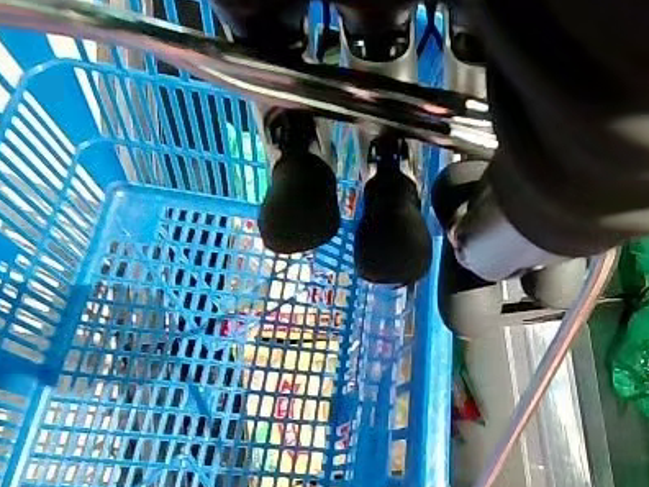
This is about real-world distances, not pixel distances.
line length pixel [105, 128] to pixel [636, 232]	15.9 inches
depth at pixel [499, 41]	2.4 inches
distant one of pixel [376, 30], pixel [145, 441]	pixel [145, 441]
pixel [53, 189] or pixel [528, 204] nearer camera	pixel [528, 204]
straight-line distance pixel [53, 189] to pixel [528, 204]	14.5 inches
